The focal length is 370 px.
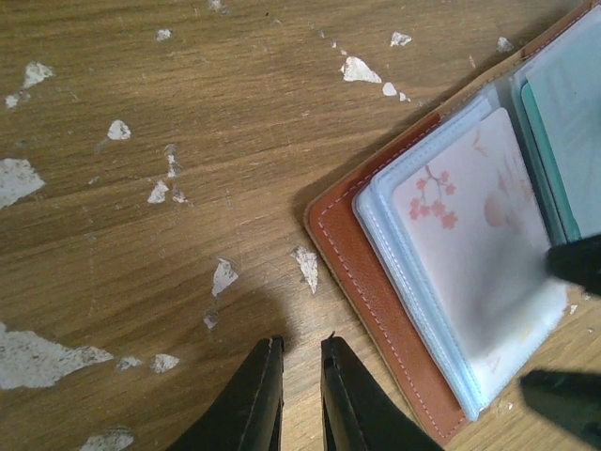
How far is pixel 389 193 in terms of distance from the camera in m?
0.102

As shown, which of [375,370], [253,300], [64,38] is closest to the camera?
[64,38]

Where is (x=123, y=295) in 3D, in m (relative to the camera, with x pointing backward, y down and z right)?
(-0.085, 0.015, -0.041)

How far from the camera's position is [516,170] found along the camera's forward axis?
0.125 meters

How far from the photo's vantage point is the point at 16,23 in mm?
73

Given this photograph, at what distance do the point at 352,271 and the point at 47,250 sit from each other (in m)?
0.075

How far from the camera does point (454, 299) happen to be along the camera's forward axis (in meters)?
0.118

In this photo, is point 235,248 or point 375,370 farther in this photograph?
point 375,370

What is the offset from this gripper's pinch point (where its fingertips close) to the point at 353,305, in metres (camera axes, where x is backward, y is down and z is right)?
(-0.015, -0.011, 0.015)

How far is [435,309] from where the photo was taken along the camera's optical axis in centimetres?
11.5

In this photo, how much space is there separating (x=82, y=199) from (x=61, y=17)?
0.124ft

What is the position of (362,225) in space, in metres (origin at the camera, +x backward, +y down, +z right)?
(-0.102, -0.001, 0.018)

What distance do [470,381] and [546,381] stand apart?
28 millimetres

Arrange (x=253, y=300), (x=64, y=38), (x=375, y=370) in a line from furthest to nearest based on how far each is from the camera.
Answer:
(x=375, y=370)
(x=253, y=300)
(x=64, y=38)

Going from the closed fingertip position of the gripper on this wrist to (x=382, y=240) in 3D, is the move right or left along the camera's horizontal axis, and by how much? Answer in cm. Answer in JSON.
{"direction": "right", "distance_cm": 2.3}

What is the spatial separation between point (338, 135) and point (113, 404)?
0.090 m

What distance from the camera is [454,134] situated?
4.41 inches

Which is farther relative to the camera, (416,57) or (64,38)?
(416,57)

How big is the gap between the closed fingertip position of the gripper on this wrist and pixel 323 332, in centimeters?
1.6

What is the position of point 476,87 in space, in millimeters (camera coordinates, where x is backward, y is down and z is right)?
(-126, -49, 61)

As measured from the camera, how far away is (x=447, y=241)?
0.373 ft

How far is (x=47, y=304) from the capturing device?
0.258 feet

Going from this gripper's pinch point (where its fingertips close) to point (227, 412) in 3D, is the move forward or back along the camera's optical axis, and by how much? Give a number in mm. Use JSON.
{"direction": "back", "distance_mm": 35}

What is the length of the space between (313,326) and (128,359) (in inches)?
1.95

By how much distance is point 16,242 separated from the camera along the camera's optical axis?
7.5 cm
